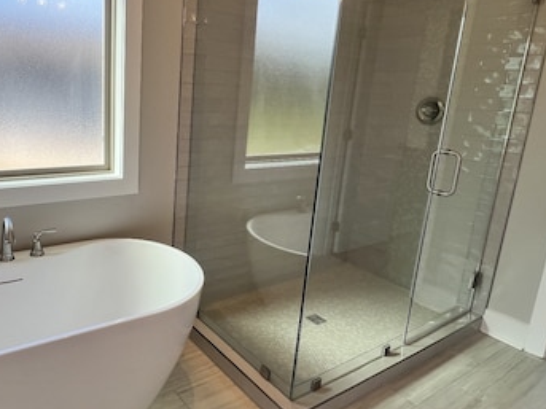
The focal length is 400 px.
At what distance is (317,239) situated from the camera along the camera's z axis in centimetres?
257

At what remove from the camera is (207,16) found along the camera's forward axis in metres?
2.02

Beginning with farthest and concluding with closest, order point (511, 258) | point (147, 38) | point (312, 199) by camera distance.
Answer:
point (511, 258) → point (312, 199) → point (147, 38)

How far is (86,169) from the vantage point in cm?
187

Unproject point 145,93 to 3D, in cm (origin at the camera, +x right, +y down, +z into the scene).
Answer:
(-64, -56, 186)

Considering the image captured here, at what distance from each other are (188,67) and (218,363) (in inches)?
60.5

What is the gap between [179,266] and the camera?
1773 millimetres

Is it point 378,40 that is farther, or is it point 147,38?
point 378,40

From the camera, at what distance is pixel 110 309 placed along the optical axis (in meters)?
1.83

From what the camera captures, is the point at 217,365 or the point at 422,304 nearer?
the point at 217,365

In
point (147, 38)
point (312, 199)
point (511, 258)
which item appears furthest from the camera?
point (511, 258)

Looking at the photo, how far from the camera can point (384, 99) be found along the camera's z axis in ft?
9.68

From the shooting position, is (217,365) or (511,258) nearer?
(217,365)

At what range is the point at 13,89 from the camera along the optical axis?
5.12ft

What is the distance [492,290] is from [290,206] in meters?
1.32

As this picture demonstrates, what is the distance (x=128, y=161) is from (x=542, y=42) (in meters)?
2.26

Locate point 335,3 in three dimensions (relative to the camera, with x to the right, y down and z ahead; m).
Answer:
(0.27, -0.97, 1.99)

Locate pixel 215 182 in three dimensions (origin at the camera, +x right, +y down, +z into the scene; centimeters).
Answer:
(-36, -14, 231)

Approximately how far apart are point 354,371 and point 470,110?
5.52 feet

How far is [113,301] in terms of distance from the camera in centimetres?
184

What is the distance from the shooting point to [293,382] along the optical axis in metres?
1.82

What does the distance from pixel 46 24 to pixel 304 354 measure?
196cm

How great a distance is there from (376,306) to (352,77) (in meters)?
1.44
